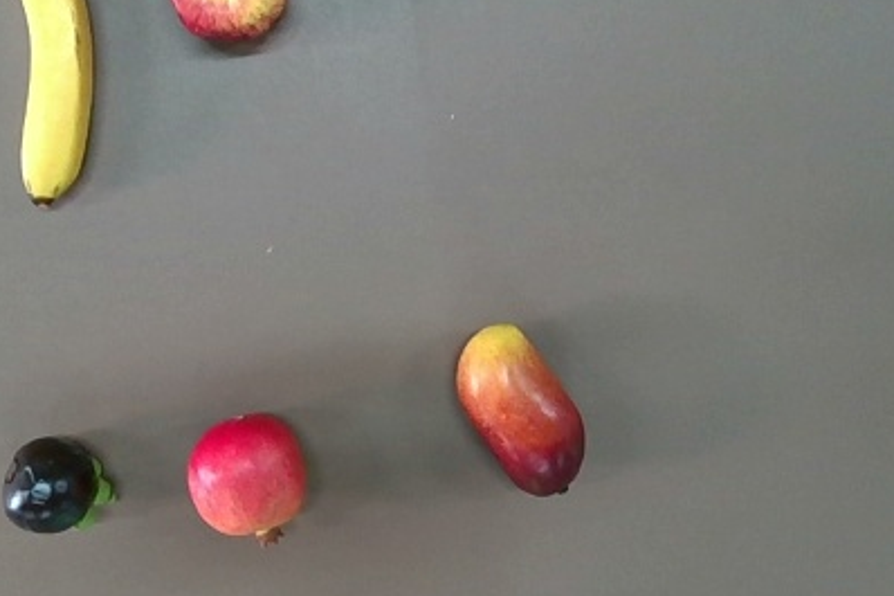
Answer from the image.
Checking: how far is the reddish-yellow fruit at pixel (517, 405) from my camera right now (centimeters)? 55.7
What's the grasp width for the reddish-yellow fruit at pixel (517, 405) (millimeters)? 63
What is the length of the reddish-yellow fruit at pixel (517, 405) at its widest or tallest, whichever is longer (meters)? 0.113
